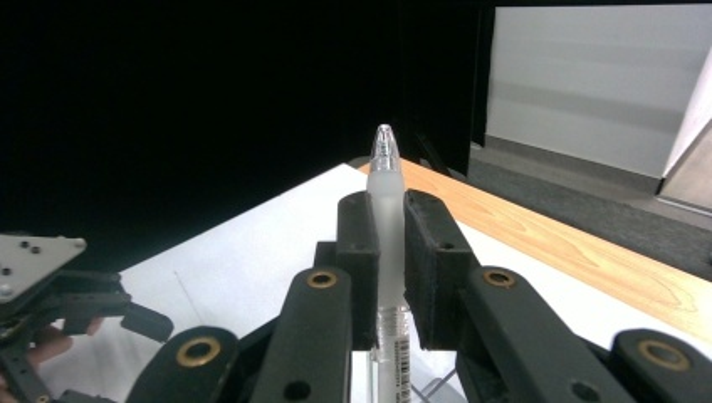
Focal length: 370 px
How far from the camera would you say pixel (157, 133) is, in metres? 0.89 m
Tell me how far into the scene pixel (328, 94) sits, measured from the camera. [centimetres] 120 cm
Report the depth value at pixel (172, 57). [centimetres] 86 cm
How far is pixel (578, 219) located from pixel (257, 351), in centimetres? 158 cm
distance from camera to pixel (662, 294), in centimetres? 34 cm
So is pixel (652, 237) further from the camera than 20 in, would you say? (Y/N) Y
